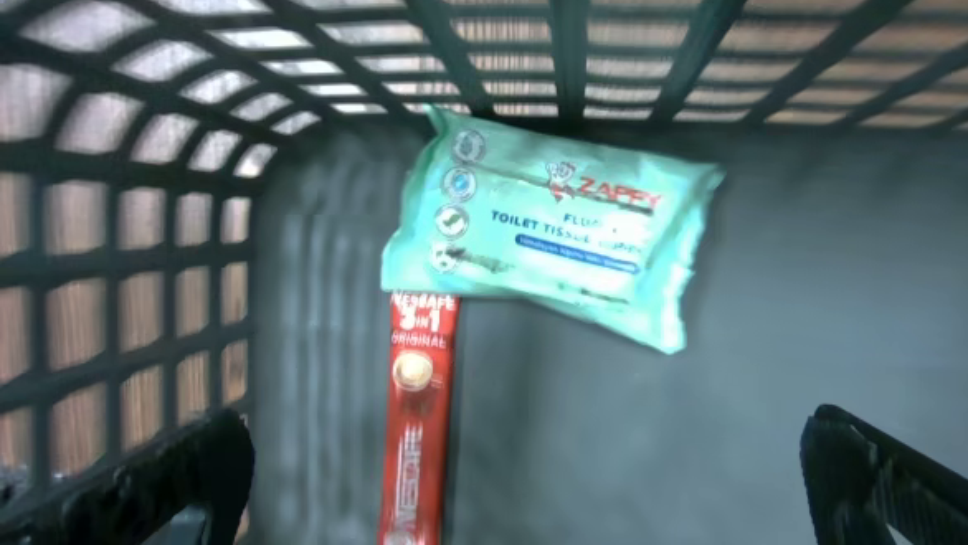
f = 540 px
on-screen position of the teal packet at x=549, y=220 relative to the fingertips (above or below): above
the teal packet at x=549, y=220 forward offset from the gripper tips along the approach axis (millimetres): 123
